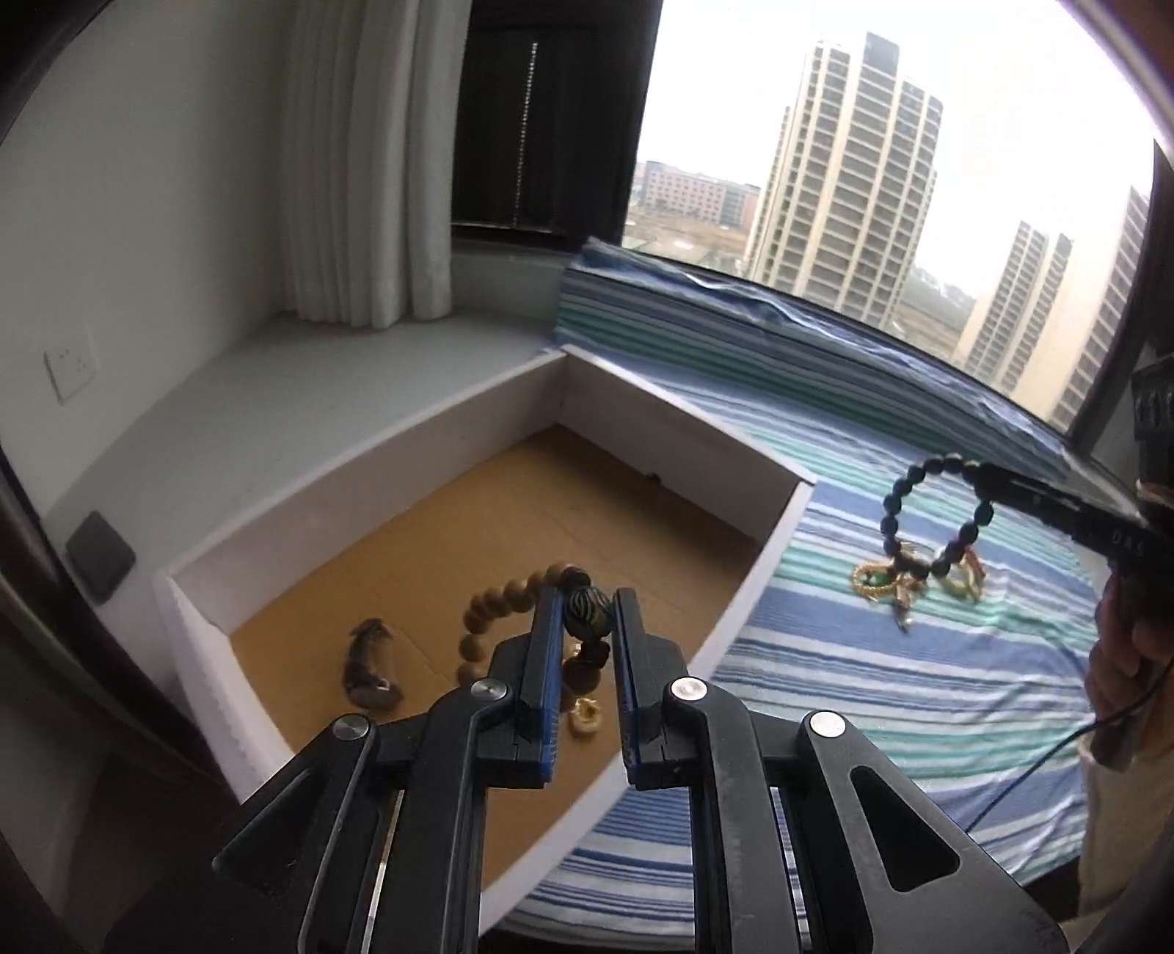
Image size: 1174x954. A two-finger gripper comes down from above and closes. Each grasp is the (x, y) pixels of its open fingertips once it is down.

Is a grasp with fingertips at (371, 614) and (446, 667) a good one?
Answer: No

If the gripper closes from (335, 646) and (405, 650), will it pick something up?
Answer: Yes

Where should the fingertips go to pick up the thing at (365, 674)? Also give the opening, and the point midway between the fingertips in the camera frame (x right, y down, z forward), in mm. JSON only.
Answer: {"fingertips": [[349, 635], [419, 696]], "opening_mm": 75, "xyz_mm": [-146, 129, 285]}

